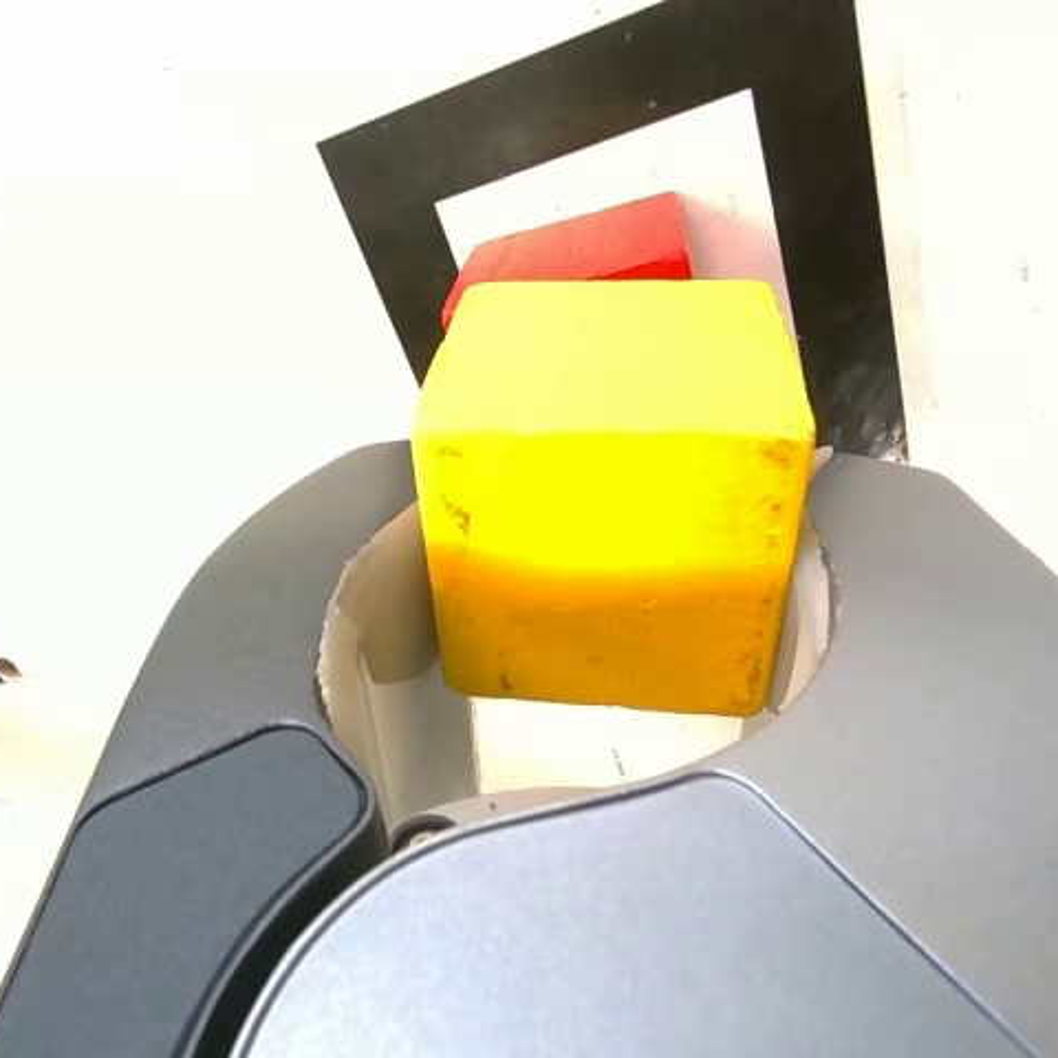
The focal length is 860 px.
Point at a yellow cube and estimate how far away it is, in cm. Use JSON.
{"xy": [611, 430], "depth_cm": 8.6}
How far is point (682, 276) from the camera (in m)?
0.137
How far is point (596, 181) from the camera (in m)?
0.164
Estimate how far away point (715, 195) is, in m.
0.162
